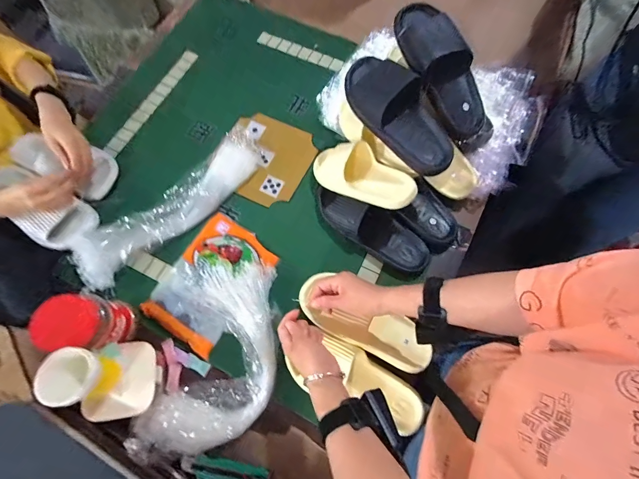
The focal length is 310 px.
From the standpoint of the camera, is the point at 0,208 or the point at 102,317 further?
the point at 0,208

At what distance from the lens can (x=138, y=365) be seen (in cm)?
52.0

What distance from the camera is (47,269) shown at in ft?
2.05

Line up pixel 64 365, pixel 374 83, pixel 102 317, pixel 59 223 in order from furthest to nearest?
pixel 59 223, pixel 374 83, pixel 102 317, pixel 64 365

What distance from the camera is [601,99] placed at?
61.2 centimetres

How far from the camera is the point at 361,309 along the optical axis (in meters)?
0.45

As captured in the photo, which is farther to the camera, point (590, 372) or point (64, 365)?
point (64, 365)

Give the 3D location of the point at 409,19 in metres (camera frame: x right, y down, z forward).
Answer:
(0.157, -0.385, 0.542)

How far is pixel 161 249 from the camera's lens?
0.63 m

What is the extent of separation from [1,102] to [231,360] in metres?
0.83

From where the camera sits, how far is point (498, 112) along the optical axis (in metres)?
0.73

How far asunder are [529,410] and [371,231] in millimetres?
402

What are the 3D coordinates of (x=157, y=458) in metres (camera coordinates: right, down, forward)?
(-0.242, 0.328, 0.462)

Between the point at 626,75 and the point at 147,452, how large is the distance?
1036 mm

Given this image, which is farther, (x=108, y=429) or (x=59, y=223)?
(x=59, y=223)

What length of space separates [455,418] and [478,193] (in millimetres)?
456

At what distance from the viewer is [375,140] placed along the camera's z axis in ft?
2.00

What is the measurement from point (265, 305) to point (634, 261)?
493 mm

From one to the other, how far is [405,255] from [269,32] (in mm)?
713

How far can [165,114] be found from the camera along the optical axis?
77.4 cm

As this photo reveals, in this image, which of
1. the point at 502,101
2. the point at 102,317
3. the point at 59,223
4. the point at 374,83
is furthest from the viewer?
the point at 502,101

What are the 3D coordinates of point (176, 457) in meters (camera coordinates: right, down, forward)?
(-0.229, 0.349, 0.496)

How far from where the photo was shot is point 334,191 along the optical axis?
0.65 meters
